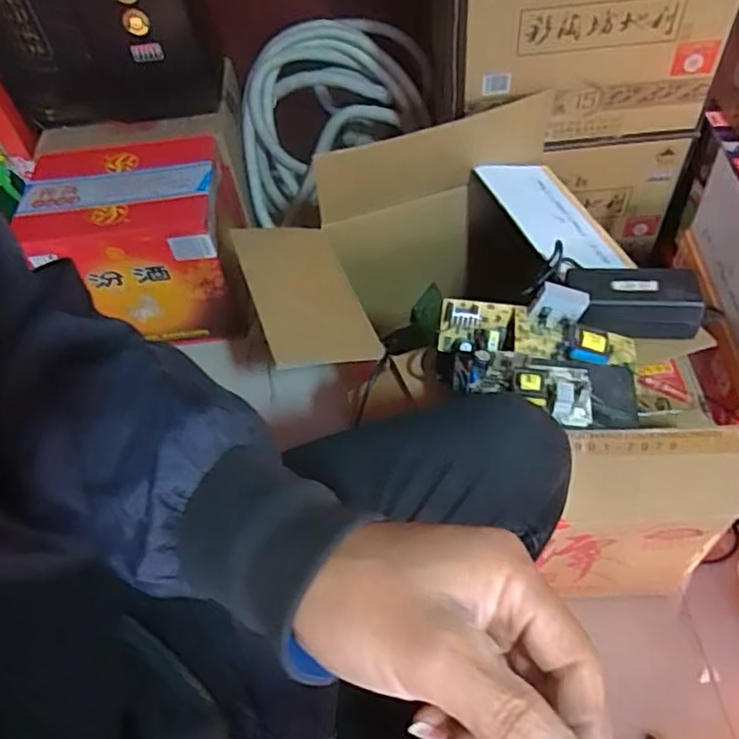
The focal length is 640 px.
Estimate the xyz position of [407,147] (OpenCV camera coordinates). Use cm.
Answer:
(5.3, -31.1, 89.3)

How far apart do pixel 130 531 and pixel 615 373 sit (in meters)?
0.55

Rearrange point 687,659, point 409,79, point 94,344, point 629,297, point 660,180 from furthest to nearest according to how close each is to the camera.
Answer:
point 409,79 > point 660,180 > point 687,659 > point 629,297 > point 94,344

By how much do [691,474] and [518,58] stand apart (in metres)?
0.61

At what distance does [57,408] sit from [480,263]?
0.93 m

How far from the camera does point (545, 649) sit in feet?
0.78

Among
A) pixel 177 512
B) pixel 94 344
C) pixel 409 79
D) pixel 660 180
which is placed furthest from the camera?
pixel 409 79

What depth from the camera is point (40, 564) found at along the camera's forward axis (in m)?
0.33

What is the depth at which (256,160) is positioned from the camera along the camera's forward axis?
4.275ft

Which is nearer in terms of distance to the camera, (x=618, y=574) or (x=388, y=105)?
(x=618, y=574)

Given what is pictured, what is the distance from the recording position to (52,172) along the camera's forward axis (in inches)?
43.10

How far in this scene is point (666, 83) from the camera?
3.053 feet

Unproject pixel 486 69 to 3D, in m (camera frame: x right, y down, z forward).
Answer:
(0.168, -0.430, 0.907)

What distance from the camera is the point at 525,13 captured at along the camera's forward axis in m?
0.84

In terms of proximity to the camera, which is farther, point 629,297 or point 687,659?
point 687,659

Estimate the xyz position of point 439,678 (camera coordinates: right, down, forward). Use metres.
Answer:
(0.023, 0.103, 0.217)

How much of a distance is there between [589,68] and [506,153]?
0.533ft

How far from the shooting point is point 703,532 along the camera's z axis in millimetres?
699

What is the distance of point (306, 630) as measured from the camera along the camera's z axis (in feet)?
0.78

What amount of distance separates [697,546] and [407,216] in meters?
0.61

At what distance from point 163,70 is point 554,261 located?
29.39 inches

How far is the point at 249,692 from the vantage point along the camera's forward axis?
478mm

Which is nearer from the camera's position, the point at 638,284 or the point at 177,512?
the point at 177,512
